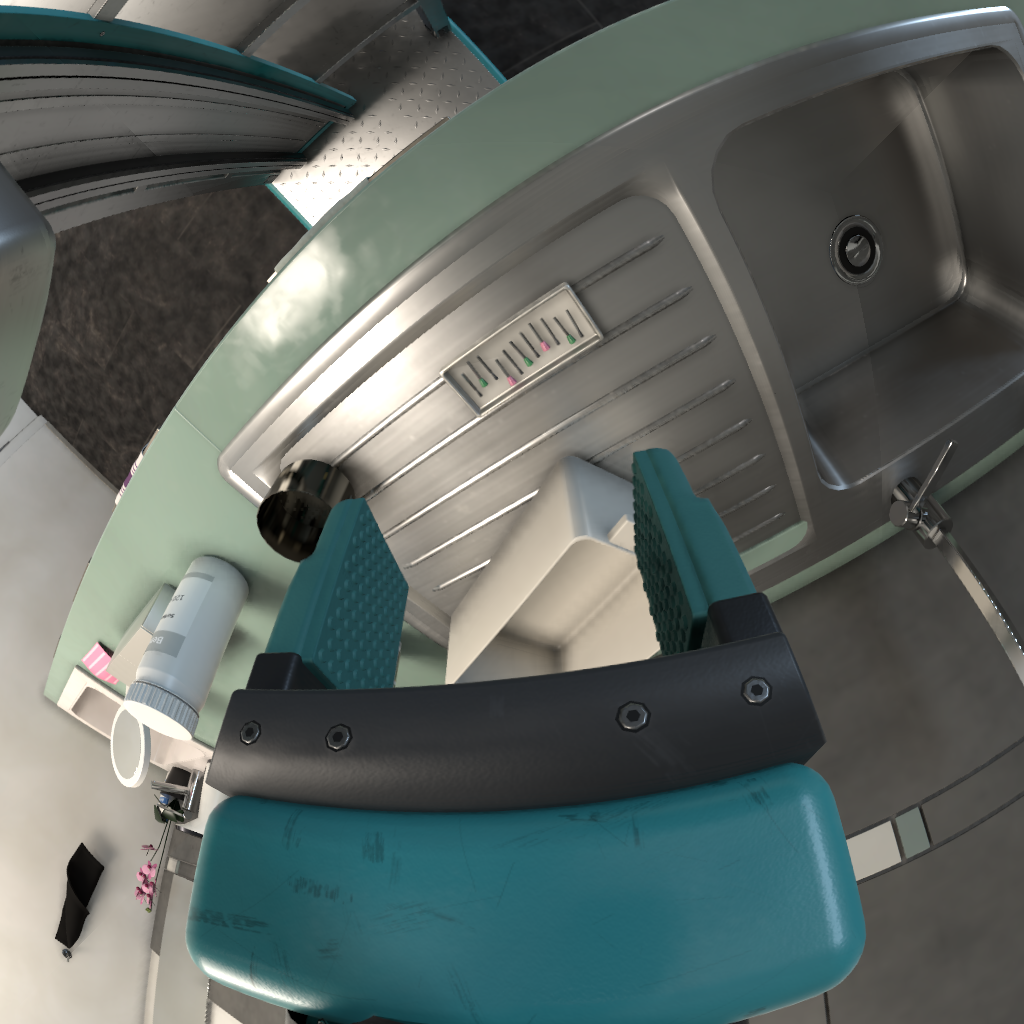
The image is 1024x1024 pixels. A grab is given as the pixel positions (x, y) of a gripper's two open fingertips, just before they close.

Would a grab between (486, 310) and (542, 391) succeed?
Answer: Yes

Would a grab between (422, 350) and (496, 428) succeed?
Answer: No

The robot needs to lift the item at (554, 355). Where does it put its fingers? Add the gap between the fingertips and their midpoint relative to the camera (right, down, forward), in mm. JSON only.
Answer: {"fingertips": [[490, 312], [547, 385]], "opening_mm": 72, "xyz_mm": [6, -119, 333]}

